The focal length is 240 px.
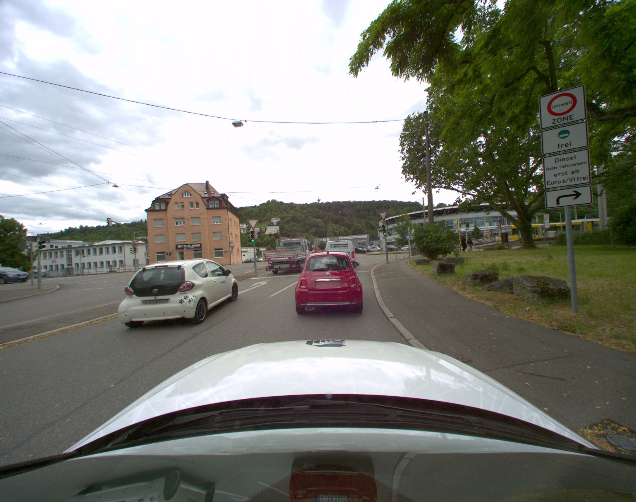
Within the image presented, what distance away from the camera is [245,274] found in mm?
16653

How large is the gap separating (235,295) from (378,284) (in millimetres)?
5117

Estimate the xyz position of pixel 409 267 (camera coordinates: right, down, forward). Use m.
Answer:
(5.05, 1.00, 13.89)

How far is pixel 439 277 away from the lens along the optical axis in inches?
353

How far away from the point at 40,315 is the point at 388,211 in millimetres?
18157

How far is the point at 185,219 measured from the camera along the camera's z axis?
48.2 metres

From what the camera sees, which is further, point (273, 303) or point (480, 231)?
point (480, 231)

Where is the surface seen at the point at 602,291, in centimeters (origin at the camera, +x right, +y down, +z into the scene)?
(629, 92, 534)

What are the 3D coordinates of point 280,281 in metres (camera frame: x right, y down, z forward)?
(-2.10, 1.55, 11.86)

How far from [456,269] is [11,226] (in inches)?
3065

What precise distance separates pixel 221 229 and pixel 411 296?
49032mm

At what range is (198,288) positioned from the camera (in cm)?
532

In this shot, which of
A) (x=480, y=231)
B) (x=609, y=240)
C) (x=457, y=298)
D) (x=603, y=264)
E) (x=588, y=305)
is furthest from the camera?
(x=480, y=231)

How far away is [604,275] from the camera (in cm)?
696

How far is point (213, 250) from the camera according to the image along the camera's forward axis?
161 feet

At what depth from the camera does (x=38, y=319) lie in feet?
22.2

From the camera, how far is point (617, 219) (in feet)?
58.1

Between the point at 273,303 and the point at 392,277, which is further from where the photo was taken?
the point at 392,277

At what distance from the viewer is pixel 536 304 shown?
4.77m

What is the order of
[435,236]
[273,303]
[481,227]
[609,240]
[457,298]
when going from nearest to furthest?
1. [457,298]
2. [273,303]
3. [435,236]
4. [609,240]
5. [481,227]

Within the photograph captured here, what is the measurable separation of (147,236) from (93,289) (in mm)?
39784

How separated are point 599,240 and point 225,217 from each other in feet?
178

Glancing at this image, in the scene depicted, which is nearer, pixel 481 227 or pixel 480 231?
pixel 480 231
